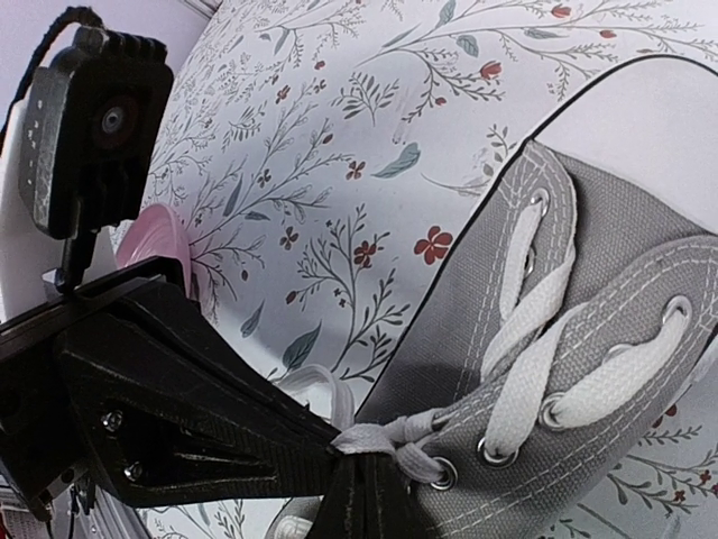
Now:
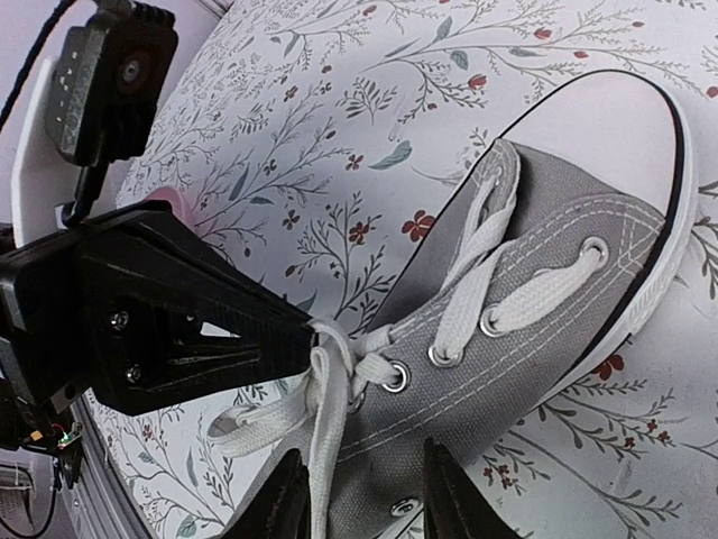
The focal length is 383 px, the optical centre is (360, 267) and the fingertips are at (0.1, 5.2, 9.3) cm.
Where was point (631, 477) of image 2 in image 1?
[679, 532]
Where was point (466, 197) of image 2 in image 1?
[494, 218]
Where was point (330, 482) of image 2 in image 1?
out of view
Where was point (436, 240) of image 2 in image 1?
[460, 274]
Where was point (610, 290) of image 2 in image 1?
[690, 356]
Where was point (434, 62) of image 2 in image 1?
[439, 50]
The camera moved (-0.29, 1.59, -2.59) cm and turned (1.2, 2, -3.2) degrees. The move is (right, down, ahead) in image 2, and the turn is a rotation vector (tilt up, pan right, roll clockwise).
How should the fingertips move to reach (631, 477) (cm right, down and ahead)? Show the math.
Match in image 1: (679, 532)
Lens distortion: too large to triangulate
Depth by eye ≈ 9.6 cm
Right of the camera ≈ 9.4 cm
Down from the camera ≈ 7.3 cm
From the fingertips = (right, down, depth) - fingertips = (9.4, 7.3, 9.6) - (0.1, 5.2, 9.3) = (9.3, 2.1, 0.3) cm
Is that point where the fingertips would close? no
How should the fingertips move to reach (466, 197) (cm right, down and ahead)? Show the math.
Match in image 1: (494, 218)
Lens distortion: small
Without the rotation = (494, 218) rotated by (-1.2, -2, 3.2) degrees = (481, 234)
Shift in y = 234 - 197 = 37 px
Pixels from centre = 234 - 267 = -33 px
Depth = (focal length * move down - pixels from centre * move ahead) / shift = (383 * 1.59 - (-33) * (-2.59)) / 37 = (608.97 - 85.47) / 37 = 523.5 / 37 = 14.1 cm
Right of the camera ≈ 4.1 cm
Down from the camera ≈ -2.7 cm
From the fingertips = (right, down, depth) - fingertips = (4.1, -2.7, 14.1) - (0.1, 5.2, 9.3) = (4.0, -7.9, 4.8) cm
Is that point where the fingertips would close? no
